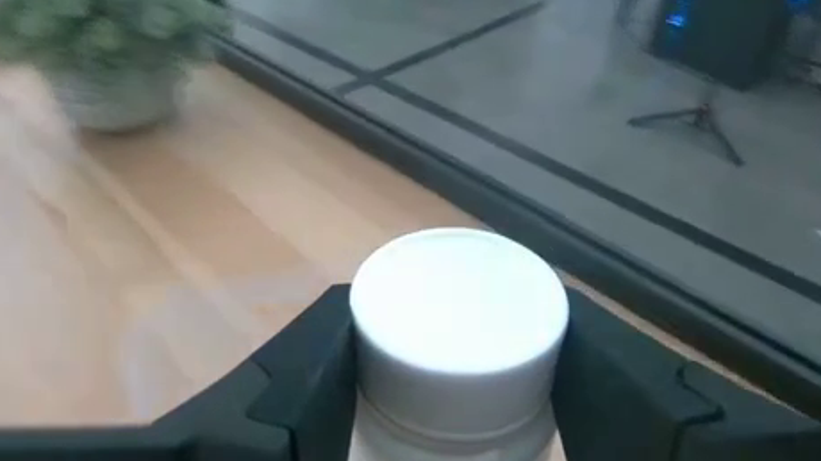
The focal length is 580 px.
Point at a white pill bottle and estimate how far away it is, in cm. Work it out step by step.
Location: (459, 302)
Opposite edges: (359, 387), (550, 387)
Span in the image = 550 - 359 = 191 px
True span ≈ 3.0 cm
Depth = focal length × true span / span in the image = 580 × 3.0 / 191 = 9.1 cm
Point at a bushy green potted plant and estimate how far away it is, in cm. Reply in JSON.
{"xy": [102, 11], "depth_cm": 35.3}
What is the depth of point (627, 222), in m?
1.79
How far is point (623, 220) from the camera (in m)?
1.79
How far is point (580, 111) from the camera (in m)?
2.31
